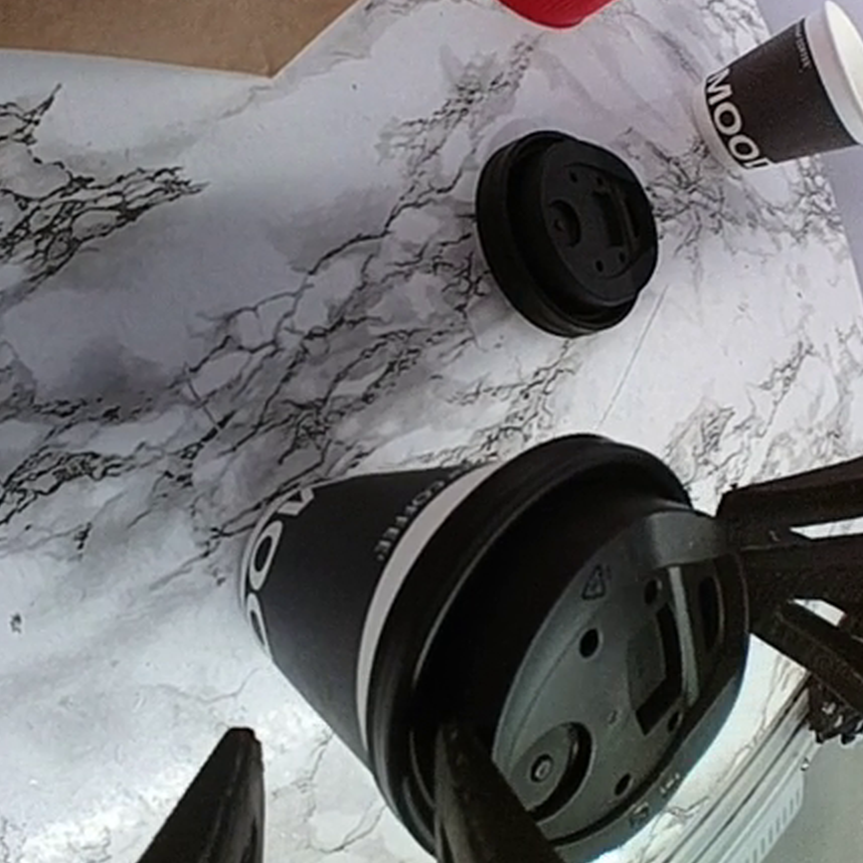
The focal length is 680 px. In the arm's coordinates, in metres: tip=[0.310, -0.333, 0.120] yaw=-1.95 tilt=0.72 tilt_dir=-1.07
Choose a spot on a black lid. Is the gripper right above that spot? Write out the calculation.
Black lid: at (564, 208)
Where the gripper would land: (166, 617)
Offset right in the picture ~ 0.149 m
Offset up in the picture ~ 0.145 m
Picture right, in the arm's axes = (cos(yaw), sin(yaw)) = (cos(-1.95), sin(-1.95)) = (-0.370, -0.929)
Picture up, in the arm's axes = (-sin(yaw), cos(yaw)) = (0.929, -0.370)
Move = offset right * picture right + offset up * picture up = 0.149 * (-0.370, -0.929) + 0.145 * (0.929, -0.370) = (0.080, -0.192) m
New position = tip + move = (0.310, -0.333) + (0.080, -0.192) = (0.390, -0.525) m
Distance to move = sqrt(0.080**2 + (-0.192)**2) = 0.208 m
Lined up (within 0.02 m)? 0.208 >= 0.02, so no
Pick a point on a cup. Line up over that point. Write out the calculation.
Cup: at (805, 95)
Where the gripper would land: (166, 617)
Offset right in the picture ~ 0.305 m
Offset up in the picture ~ 0.235 m
Picture right, in the arm's axes = (cos(yaw), sin(yaw)) = (cos(-1.95), sin(-1.95)) = (-0.370, -0.929)
Picture up, in the arm's axes = (-sin(yaw), cos(yaw)) = (0.929, -0.370)
Move = offset right * picture right + offset up * picture up = 0.305 * (-0.370, -0.929) + 0.235 * (0.929, -0.370) = (0.105, -0.370) m
New position = tip + move = (0.310, -0.333) + (0.105, -0.370) = (0.415, -0.703) m
Distance to move = sqrt(0.105**2 + (-0.370)**2) = 0.385 m
Lined up before moving (within 0.02 m)? 0.385 >= 0.02, so no
